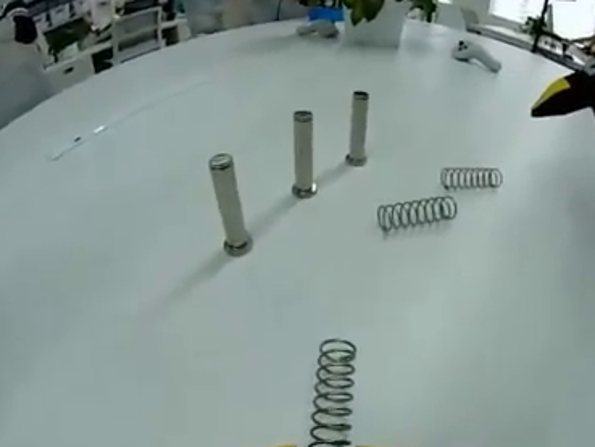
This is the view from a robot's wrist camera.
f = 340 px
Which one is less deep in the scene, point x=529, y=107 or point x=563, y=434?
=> point x=563, y=434
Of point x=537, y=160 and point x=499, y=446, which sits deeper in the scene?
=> point x=537, y=160
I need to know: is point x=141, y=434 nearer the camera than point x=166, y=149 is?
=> Yes.
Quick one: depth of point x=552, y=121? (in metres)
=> 0.402
